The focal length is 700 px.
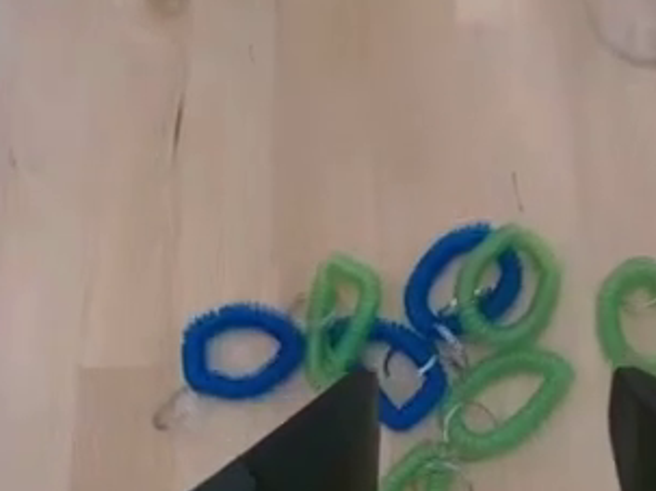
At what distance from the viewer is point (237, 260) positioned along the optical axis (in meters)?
0.345

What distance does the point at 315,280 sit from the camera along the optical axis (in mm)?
328

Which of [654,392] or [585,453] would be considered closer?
[654,392]

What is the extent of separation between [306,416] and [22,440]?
0.287 metres

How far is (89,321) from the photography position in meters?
0.348

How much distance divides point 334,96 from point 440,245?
107 millimetres

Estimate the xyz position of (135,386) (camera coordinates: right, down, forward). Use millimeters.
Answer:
(-86, 65, 330)

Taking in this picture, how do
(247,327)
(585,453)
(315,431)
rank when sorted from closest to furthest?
(315,431), (585,453), (247,327)

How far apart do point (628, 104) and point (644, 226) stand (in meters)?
0.065

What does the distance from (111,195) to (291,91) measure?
0.344 ft

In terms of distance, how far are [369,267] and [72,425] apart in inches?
5.96

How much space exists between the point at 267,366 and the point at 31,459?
11.6 centimetres

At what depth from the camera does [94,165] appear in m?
0.383

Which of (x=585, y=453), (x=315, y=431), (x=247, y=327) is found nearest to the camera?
(x=315, y=431)

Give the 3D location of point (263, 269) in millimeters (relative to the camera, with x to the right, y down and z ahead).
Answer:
(-29, 12, 340)

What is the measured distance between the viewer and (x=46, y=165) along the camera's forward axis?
15.29 inches

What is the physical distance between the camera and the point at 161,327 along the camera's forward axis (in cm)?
33.9

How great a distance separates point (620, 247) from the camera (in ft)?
1.011

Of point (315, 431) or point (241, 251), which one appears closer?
point (315, 431)

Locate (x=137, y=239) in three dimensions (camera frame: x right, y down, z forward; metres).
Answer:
(-0.091, -0.002, 0.360)

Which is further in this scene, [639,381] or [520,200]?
[520,200]

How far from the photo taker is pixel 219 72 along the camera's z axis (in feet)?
1.279

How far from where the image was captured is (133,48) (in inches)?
16.04
